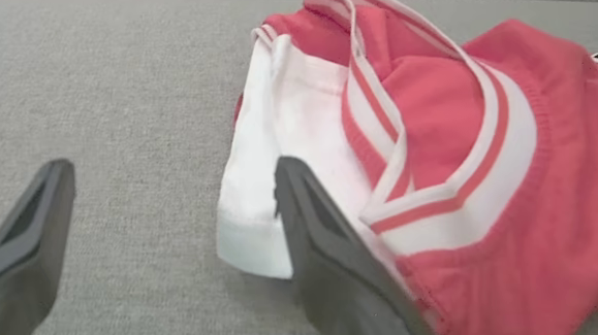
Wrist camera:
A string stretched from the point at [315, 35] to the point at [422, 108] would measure 7 cm.
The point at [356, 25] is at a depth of 24 cm.
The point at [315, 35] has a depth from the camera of 25 cm.
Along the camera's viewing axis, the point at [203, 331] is 16 cm out.
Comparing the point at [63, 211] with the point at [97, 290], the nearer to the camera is the point at [63, 211].
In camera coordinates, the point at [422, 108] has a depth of 21 cm.
